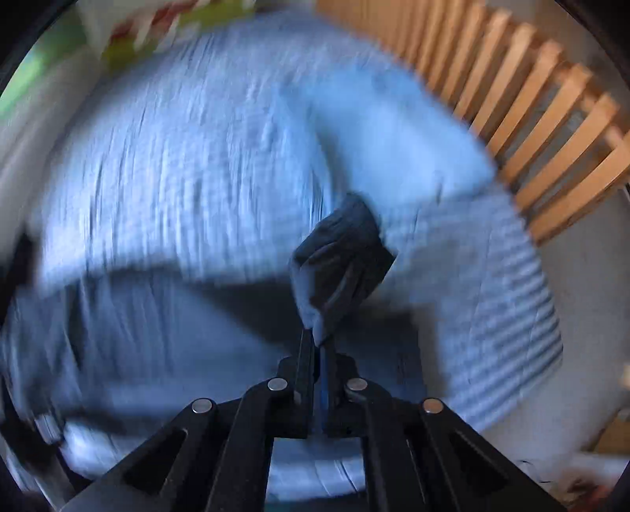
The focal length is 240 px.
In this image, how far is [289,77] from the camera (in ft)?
1.205

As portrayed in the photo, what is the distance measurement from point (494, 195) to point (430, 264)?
19.4cm

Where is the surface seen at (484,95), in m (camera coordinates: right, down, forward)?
(0.308, -0.322, 0.272)

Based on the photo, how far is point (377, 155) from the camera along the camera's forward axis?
0.910 feet

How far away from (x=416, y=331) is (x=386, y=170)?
0.194 m

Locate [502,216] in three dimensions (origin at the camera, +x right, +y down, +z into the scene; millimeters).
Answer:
(290, -86, 289)

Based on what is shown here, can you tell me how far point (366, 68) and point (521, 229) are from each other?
1.230 feet

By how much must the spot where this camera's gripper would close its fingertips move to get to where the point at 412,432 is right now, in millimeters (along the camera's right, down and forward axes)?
(29, 14, -69)

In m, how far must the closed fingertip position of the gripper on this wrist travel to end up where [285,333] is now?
0.110

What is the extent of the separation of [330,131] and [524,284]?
352 millimetres

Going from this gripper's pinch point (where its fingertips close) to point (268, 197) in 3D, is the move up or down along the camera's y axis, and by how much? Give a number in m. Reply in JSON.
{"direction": "up", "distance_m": 0.127}

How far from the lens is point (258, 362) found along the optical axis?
0.708 ft

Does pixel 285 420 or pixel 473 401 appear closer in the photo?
pixel 285 420

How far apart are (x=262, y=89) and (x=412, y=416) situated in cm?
50.1

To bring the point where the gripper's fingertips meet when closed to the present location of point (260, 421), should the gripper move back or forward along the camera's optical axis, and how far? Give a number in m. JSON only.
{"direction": "back", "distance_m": 0.071}

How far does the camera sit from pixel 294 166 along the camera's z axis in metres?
0.283

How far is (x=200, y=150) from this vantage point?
305 millimetres

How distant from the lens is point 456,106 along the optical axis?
13.81 inches

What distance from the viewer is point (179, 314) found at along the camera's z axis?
23.3cm

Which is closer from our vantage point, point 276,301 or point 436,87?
point 276,301

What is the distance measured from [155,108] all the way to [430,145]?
556mm

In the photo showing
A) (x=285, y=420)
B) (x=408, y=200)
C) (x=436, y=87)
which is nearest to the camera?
(x=285, y=420)

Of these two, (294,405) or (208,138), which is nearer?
(294,405)

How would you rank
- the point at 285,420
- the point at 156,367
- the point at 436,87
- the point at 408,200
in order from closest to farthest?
the point at 285,420
the point at 156,367
the point at 408,200
the point at 436,87

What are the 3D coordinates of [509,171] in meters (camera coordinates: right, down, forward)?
(0.337, -0.174, 0.295)

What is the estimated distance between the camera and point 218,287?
0.811 ft

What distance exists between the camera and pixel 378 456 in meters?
0.045
